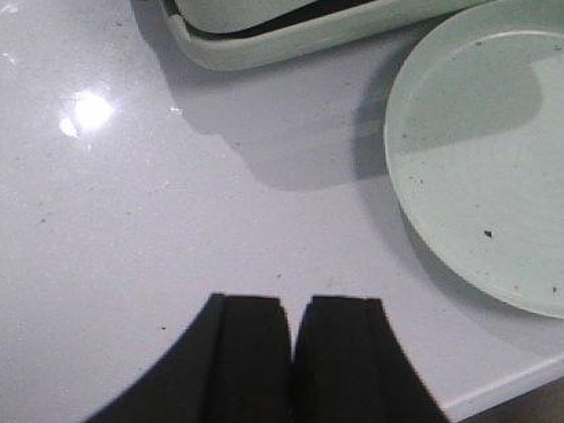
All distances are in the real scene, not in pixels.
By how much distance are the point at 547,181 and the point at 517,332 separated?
3.28 inches

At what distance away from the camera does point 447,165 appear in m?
0.36

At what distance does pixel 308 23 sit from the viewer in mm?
322

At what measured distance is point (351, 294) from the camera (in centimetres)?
34.1

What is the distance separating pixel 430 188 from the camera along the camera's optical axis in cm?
35.1

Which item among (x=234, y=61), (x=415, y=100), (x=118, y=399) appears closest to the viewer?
(x=118, y=399)

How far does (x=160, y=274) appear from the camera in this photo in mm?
340

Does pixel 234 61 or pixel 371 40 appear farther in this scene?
pixel 371 40

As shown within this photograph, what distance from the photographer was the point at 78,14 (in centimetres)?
38.9

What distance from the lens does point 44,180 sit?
0.36 metres

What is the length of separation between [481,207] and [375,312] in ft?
0.84

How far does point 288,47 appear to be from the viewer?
33.4 centimetres

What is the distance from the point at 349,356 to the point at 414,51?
11.51 inches

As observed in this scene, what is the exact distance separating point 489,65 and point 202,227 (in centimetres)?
18.8

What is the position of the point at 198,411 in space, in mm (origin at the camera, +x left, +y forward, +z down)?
(10, 80, 24)

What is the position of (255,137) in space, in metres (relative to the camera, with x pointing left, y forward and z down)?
(0.015, 0.366, -0.041)

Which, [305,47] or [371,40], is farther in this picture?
[371,40]

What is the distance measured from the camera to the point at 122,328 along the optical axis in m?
0.33

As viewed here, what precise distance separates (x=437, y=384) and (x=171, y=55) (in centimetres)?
23.1

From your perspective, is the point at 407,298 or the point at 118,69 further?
the point at 118,69

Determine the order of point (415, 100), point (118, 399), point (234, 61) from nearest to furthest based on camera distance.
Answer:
point (118, 399) → point (234, 61) → point (415, 100)

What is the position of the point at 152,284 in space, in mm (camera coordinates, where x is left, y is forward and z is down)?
(66, 338, 37)

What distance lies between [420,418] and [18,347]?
28.8 centimetres
